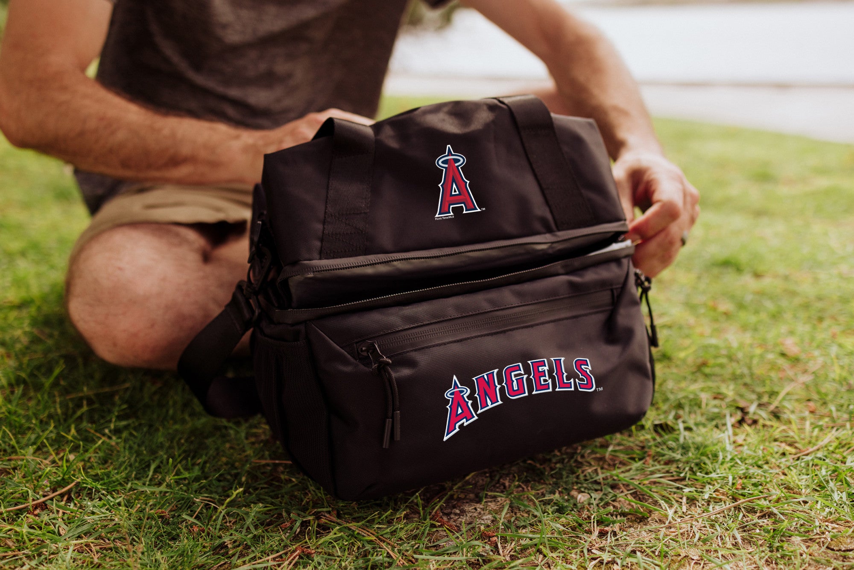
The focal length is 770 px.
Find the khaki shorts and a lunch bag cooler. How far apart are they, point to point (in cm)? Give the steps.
Khaki shorts: at (170, 209), depth ≈ 69.1 cm
Lunch bag cooler: at (434, 297), depth ≈ 53.6 cm
Gap in the image plane ≈ 24.9 cm
Depth gap = 69.1 - 53.6 = 15.5 cm
Straight-line distance = √(gap in the image plane² + depth gap²) = √(24.9² + 15.5²) = 29.3 cm
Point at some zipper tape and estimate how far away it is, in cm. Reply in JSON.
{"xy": [454, 288], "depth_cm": 54.0}
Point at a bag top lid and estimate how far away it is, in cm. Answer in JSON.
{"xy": [439, 180], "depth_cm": 54.7}
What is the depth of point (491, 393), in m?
0.52
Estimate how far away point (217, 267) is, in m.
0.69
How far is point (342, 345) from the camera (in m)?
0.51
